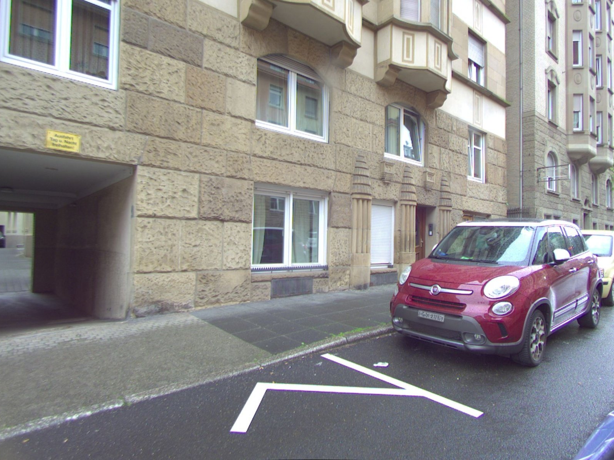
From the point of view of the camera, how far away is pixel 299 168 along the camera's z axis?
7.90 m

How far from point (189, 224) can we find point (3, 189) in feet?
18.7

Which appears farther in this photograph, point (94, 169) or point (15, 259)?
point (15, 259)

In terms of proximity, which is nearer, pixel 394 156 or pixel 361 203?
pixel 361 203

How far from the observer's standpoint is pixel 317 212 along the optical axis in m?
8.88

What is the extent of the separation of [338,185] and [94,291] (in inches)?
221

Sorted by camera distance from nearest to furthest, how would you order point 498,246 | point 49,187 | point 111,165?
point 111,165 < point 498,246 < point 49,187

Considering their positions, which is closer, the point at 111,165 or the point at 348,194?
the point at 111,165

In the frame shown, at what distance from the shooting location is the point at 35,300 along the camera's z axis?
10614 mm

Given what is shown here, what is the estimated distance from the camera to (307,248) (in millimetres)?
8962

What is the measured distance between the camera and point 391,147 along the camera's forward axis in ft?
35.1

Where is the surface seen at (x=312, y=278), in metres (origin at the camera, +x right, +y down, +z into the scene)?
(0.12, 1.01, 8.17)

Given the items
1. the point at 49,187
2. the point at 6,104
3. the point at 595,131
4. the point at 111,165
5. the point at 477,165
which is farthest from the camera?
the point at 595,131

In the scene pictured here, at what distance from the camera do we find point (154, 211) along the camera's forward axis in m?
6.06

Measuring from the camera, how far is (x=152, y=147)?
602cm

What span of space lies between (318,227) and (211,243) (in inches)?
104

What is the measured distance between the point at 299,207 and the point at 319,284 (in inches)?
71.3

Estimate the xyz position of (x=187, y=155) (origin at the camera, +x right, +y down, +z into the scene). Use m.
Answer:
(-1.99, -1.20, 6.40)

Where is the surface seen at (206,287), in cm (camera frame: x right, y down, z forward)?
(-173, 95, 660)

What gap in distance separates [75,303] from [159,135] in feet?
19.2

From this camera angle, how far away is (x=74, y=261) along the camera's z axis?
9939 millimetres

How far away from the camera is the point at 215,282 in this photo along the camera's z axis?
6.72 meters

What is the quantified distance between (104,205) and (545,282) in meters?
7.53
